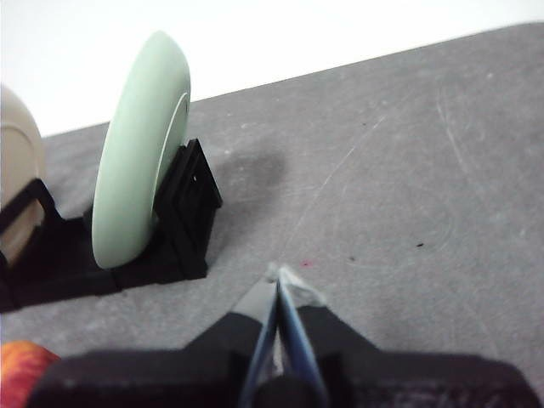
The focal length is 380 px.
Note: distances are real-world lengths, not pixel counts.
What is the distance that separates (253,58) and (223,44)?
60 mm

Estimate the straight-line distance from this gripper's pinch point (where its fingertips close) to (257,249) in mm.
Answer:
206

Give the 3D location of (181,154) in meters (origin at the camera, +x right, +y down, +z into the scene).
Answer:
(-0.087, -0.043, 0.342)

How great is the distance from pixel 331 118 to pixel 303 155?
103mm

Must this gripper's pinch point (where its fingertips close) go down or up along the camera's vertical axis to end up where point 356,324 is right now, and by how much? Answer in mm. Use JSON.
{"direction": "down", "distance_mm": 54}

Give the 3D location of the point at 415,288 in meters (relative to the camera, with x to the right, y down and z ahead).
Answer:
(0.094, 0.059, 0.264)

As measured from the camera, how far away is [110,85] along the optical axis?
2.428 ft

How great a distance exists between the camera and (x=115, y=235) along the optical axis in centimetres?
26.1

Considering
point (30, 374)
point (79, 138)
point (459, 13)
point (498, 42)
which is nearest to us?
point (30, 374)

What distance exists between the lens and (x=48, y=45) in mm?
699

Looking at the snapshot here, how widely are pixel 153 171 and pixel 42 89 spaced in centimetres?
64.1

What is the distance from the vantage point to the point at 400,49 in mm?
706

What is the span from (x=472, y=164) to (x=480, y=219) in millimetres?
83

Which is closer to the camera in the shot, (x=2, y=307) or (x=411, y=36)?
(x=2, y=307)

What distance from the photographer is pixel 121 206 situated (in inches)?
9.77

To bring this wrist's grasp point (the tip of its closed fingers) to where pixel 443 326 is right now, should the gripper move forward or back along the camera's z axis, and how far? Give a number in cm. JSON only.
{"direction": "forward", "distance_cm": 10.2}

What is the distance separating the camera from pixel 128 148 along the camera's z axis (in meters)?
0.240

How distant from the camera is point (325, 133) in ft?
1.635

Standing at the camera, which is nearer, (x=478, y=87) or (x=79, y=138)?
(x=478, y=87)

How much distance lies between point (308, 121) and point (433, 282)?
0.330 meters

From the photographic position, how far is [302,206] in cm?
37.5

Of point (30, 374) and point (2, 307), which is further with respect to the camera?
point (2, 307)

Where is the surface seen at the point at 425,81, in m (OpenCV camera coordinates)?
(0.212, -0.177, 0.558)

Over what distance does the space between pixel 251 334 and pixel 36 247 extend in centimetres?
38.7

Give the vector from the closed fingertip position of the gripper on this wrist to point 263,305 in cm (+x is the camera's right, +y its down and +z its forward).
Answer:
(-0.4, 0.1, -3.4)

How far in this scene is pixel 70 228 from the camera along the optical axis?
0.423 metres

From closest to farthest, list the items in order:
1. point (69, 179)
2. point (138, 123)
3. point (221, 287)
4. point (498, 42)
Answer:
point (138, 123), point (221, 287), point (69, 179), point (498, 42)
